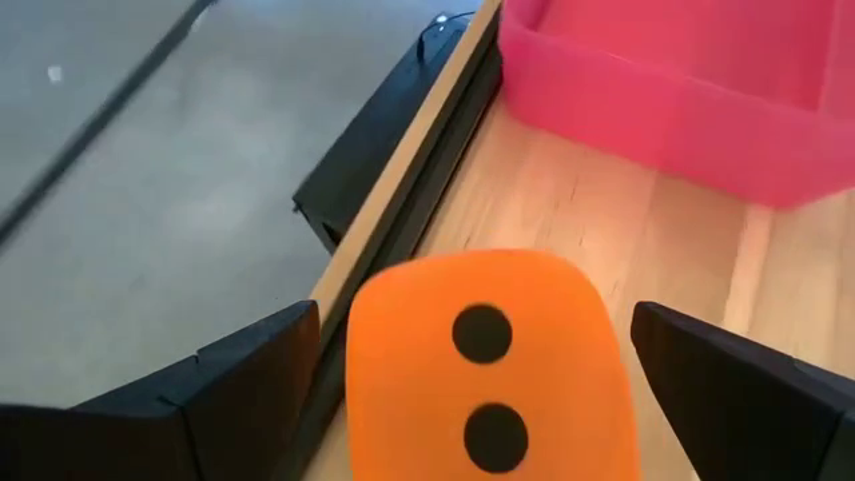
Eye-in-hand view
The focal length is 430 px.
**Question:** What translation, sideways and vertical only, points the jaws at the pink tray located at <702, 86>? No need to be exact.
**Answer:** 11 centimeters right; 6 centimeters up

**Question:** What depth does the camera see the pink tray located at <702, 86> at? No need to be exact.
**Answer:** 18 centimeters

